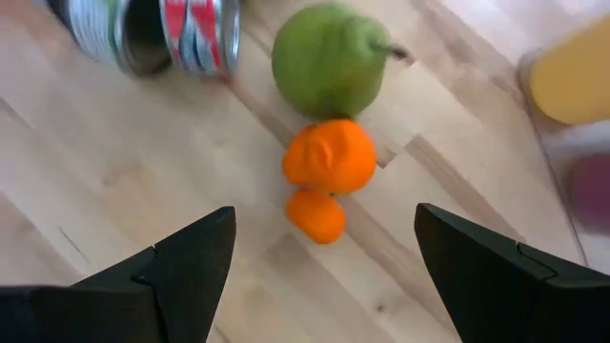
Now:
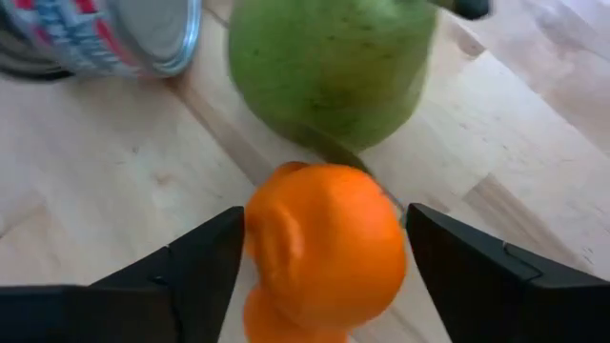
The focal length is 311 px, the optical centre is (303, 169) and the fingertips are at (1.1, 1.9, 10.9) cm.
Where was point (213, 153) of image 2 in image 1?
[254, 127]
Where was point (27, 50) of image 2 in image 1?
[147, 54]
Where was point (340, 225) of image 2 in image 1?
[349, 142]
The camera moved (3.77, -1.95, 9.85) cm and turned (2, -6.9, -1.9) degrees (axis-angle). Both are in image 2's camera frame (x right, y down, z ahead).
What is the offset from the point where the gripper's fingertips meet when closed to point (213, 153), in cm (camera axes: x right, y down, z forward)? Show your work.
Same point in image 1: (254, 127)
Lens distortion: small
Corrected for the turn = (254, 127) rotated by (-2, 6.9, 1.9) degrees = (293, 137)
Disparity in x = 293 - 213 = 80 px
Pixels from centre = 293 - 303 = -10 px
Depth = (focal length * move right - pixels from centre * move ahead) / disparity = (311 * 3.77 - (-10) * 9.85) / 80 = (1172.47 - (-98.5)) / 80 = 1270.97 / 80 = 15.9 cm
Right of the camera = (x - centre x) * depth / focal length = (213 - 303) * 15.9 / 311 = -4.6 cm
Down from the camera = (y - centre y) * depth / focal length = (153 - 169) * 15.9 / 311 = -0.8 cm
Offset = (right, down, depth) - fingertips = (-4.6, -0.8, 15.9) - (1.1, 1.9, 10.9) = (-5.7, -2.7, 5.0) cm
Between the fingers? no
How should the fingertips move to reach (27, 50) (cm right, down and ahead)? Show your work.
Same point in image 1: (147, 54)
Lens distortion: small
Corrected for the turn = (147, 54) rotated by (-2, 6.9, 1.9) degrees = (196, 67)
Disparity in x = 196 - 27 = 169 px
Pixels from centre = 196 - 303 = -107 px
Depth = (focal length * move right - pixels from centre * move ahead) / disparity = (311 * 3.77 - (-107) * 9.85) / 169 = (1172.47 - (-1053.95)) / 169 = 2226.42 / 169 = 13.2 cm
Right of the camera: about -11.9 cm
Down from the camera: about -5.1 cm
Offset = (right, down, depth) - fingertips = (-11.9, -5.1, 13.2) - (1.1, 1.9, 10.9) = (-13.0, -7.0, 2.3) cm
Between the fingers? no
